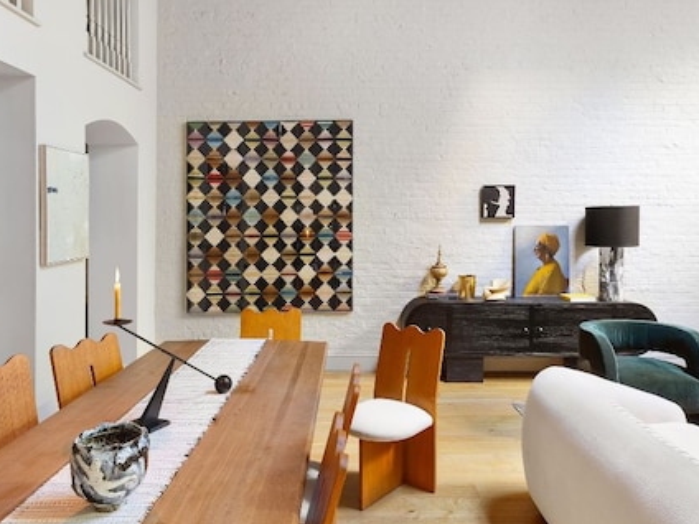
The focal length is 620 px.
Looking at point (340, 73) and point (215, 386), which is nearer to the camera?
point (215, 386)

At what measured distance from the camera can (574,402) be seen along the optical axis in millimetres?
2405

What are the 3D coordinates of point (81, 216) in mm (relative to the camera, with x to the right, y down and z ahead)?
(-1729, -293, 3902)

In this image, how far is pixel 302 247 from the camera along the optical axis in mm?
5553

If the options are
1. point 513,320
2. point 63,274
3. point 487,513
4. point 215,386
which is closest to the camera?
point 215,386

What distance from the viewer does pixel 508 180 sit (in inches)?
220

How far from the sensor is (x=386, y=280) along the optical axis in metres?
5.62

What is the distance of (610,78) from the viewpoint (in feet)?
18.3

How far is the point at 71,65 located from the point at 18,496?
10.2 ft

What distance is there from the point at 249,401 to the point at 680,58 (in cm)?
530

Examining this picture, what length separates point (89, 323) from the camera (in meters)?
5.32

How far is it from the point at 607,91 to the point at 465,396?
9.86 feet

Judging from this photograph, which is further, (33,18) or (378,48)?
(378,48)

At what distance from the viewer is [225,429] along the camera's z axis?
183 centimetres

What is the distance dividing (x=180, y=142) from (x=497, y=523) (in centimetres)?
411

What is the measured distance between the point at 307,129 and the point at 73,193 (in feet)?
7.60

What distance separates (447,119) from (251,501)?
468 centimetres

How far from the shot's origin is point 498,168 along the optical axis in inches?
220

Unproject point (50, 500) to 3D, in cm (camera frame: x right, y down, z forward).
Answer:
(-65, 52, 134)

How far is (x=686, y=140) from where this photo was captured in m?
5.64

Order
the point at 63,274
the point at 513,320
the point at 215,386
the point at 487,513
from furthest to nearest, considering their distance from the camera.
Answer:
the point at 513,320
the point at 63,274
the point at 487,513
the point at 215,386

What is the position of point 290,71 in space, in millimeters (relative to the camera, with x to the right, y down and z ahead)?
(-530, -1716, 5472)
